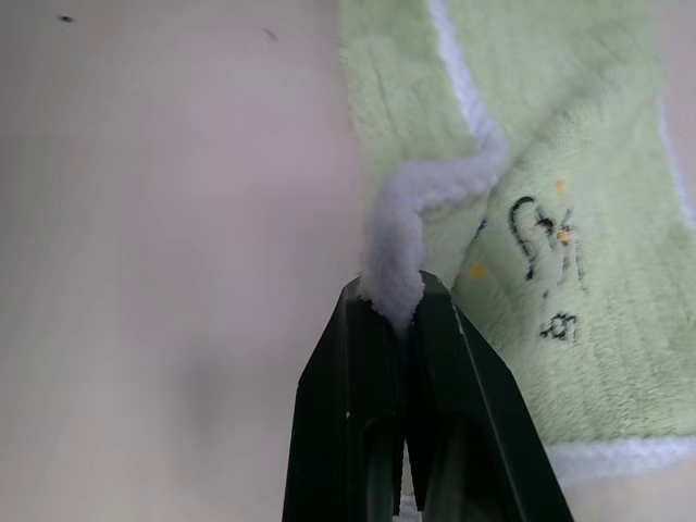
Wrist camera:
| the surface at (150, 492) depth | 0.10m |
| the surface at (109, 317) distance from viewpoint | 0.11m |
| distance from camera to the surface at (413, 151) | 0.12m |
| the surface at (57, 464) distance from the surface at (109, 317) | 0.03m |
| farther from camera (the surface at (463, 368) vs the surface at (57, 464)) | the surface at (57, 464) |
| dist the surface at (407, 249) to the surface at (668, 338) | 0.11m |
